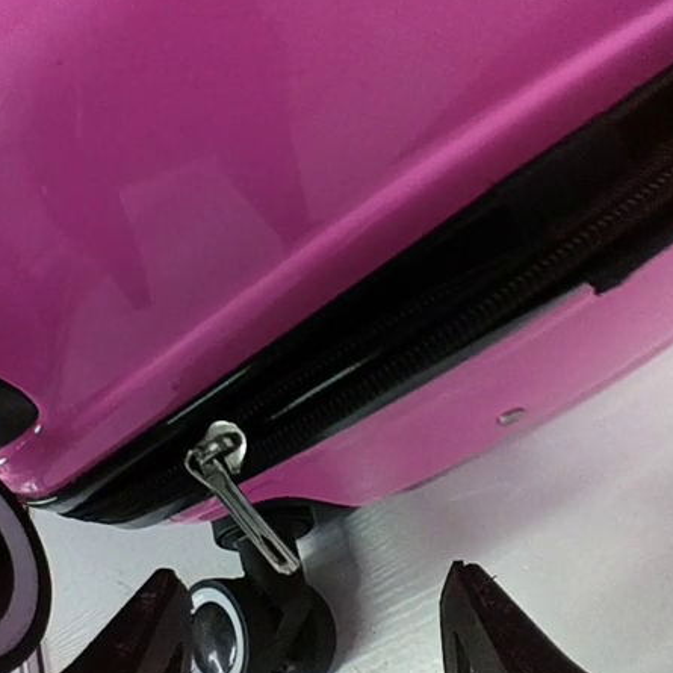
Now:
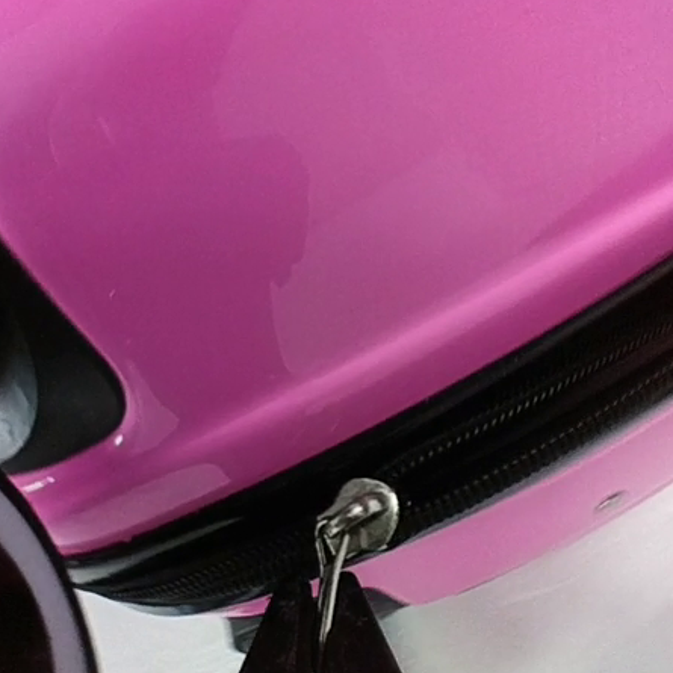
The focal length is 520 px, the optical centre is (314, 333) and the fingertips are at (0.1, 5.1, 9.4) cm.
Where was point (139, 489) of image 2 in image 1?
[67, 449]
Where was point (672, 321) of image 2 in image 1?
[450, 286]
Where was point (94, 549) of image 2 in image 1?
[57, 489]
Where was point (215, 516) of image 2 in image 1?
[122, 459]
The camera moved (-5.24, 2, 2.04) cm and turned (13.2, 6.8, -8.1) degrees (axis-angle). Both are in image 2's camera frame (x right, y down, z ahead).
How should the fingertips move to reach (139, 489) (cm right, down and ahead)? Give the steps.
In image 1: (67, 449)
Lens distortion: too large to triangulate
Estimated depth ≈ 8.4 cm
Right of the camera ≈ -3.0 cm
Down from the camera ≈ 2.7 cm
From the fingertips = (right, down, depth) - fingertips = (-3.0, 2.7, 8.4) - (0.1, 5.1, 9.4) = (-3.1, -2.4, -1.0) cm
Is that point where the fingertips would close? no
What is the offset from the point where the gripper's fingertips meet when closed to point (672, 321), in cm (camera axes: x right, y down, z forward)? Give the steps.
In image 1: (450, 286)
Lens distortion: too large to triangulate
Estimated depth ≈ 8.2 cm
Right of the camera ≈ 6.7 cm
Down from the camera ≈ -0.2 cm
From the fingertips = (right, down, depth) - fingertips = (6.7, -0.2, 8.2) - (0.1, 5.1, 9.4) = (6.6, -5.3, -1.2) cm
Is that point where the fingertips would close? no
